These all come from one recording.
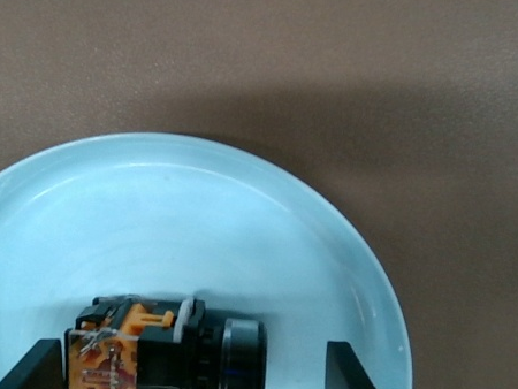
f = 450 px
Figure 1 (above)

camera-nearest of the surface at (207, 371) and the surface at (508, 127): The surface at (207, 371)
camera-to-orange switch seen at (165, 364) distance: 141 millimeters
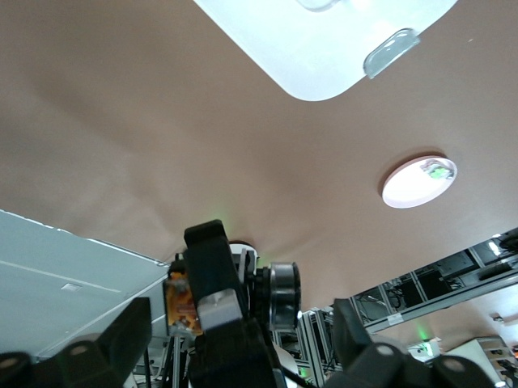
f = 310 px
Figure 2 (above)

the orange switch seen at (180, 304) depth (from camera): 296 millimeters
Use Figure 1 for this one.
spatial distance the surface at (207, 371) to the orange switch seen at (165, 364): 14 millimeters
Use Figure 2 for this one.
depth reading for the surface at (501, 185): 882 millimeters
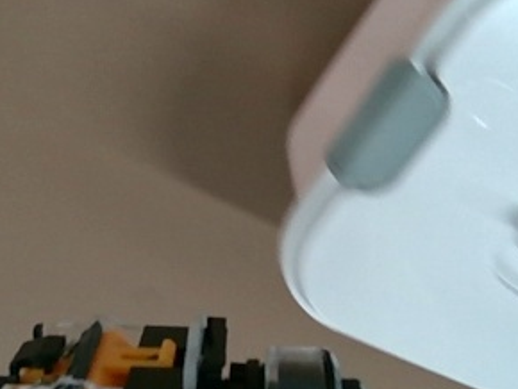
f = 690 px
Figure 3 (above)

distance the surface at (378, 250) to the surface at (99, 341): 251 millimeters
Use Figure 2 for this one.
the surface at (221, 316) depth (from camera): 258 millimeters
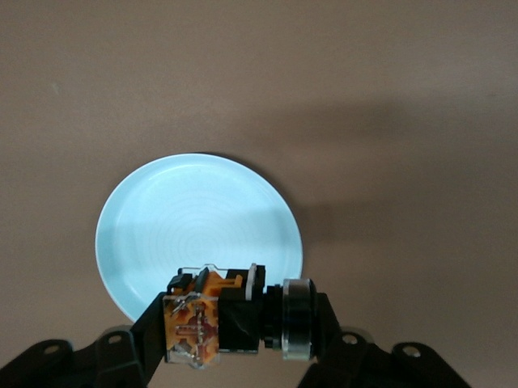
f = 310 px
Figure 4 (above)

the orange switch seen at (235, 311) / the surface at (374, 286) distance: 211 millimeters
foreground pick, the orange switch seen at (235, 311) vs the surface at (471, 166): The orange switch seen at (235, 311)
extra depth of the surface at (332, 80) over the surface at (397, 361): 152 millimeters
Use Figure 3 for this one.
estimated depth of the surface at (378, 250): 373 millimeters
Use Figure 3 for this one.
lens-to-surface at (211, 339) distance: 145 millimeters
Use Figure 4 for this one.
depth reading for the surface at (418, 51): 247 millimeters
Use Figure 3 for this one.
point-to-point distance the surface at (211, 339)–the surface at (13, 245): 420 millimeters
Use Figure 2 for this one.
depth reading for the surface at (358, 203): 849 millimeters
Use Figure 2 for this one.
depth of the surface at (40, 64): 469 millimeters
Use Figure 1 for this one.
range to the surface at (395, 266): 175 millimeters
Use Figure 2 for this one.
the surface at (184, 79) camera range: 518 millimeters
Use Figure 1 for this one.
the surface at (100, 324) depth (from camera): 146 millimeters
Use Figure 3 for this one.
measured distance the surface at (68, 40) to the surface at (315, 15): 164 millimeters
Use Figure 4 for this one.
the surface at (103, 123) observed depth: 265 millimeters
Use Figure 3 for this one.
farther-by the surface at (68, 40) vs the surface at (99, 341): 305 millimeters
